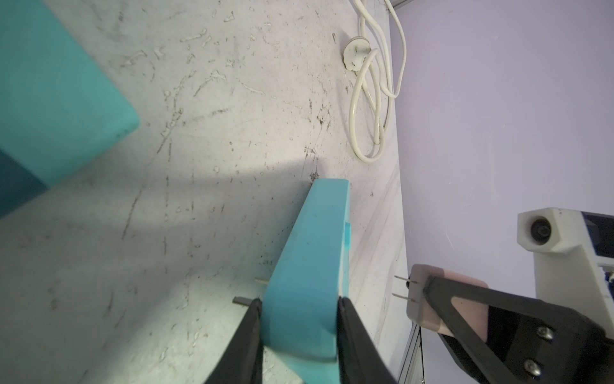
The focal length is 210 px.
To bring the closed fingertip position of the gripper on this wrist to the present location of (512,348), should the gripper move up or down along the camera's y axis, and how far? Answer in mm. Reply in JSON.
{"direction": "down", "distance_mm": 46}

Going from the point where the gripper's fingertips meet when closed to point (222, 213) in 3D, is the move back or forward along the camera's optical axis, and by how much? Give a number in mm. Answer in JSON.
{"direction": "forward", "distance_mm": 32}

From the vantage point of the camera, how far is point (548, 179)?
409 millimetres

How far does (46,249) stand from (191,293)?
56 mm

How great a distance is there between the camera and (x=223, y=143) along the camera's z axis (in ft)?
0.423

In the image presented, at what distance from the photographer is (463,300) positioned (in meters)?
0.151

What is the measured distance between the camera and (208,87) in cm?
12.3

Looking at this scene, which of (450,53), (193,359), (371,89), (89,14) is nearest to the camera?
(89,14)

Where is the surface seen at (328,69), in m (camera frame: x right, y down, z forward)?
(0.029, -0.124, 0.240)

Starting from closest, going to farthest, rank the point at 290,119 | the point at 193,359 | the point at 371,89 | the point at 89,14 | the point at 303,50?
1. the point at 89,14
2. the point at 193,359
3. the point at 290,119
4. the point at 303,50
5. the point at 371,89

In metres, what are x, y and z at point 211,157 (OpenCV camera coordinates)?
(-0.051, -0.017, 0.122)

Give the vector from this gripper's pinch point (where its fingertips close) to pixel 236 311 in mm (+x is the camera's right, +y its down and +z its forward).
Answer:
(-39, 18, 35)

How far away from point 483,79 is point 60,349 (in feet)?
2.127

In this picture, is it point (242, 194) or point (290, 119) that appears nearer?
point (242, 194)

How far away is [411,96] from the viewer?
0.515m

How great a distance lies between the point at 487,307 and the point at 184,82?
0.776ft

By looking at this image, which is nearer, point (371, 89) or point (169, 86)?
point (169, 86)

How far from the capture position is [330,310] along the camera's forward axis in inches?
3.26

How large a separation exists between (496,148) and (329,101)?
1.398ft

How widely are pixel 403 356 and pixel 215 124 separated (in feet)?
1.704

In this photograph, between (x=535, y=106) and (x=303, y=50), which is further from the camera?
(x=535, y=106)

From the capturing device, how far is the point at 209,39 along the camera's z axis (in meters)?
0.126

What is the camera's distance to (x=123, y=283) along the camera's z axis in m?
0.088

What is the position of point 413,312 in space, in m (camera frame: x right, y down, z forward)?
(0.084, 0.087, 0.163)

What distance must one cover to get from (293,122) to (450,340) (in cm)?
20.9

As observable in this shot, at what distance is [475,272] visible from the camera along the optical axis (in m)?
0.477

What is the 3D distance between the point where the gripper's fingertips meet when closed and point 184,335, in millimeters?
60
